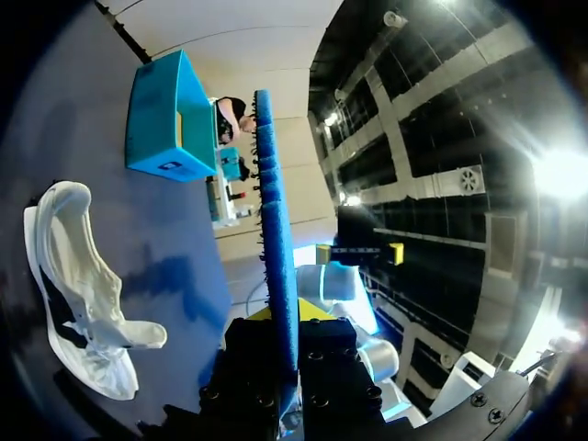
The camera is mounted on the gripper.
which of the surface at [246, 237] and the surface at [356, 212] does the camera see from farther away
Format: JSON

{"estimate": "surface at [246, 237]"}

Does the surface at [426, 310] sit beyond the 2m mark from the camera? Format: JSON

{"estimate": true}

Given the surface at [366, 93] and the surface at [314, 156], return the one farther from the camera. Format: JSON

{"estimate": "surface at [366, 93]"}

What's the range from the camera to the surface at [290, 156]? [metres] Format: JSON

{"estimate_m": 2.53}

In this picture, how far from the camera is the surface at [308, 212]? [metres] Format: JSON

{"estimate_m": 2.41}

